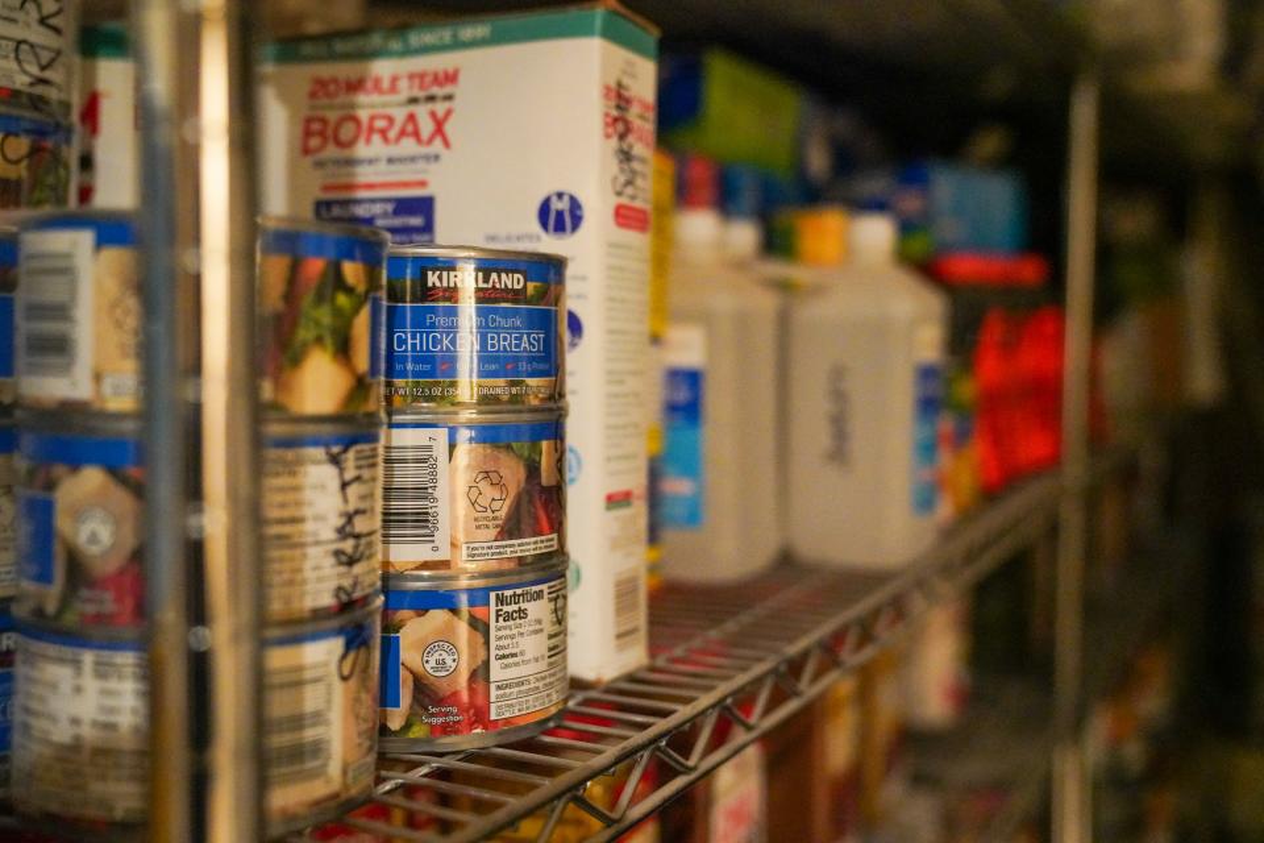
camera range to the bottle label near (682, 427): 108.0 cm
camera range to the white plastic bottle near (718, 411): 109.6 cm
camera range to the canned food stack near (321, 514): 62.2 cm
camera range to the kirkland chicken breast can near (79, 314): 59.1 cm
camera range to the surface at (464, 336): 70.1 cm
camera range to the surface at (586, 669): 81.6 cm
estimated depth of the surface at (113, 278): 58.9 cm
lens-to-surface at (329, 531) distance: 62.6 cm
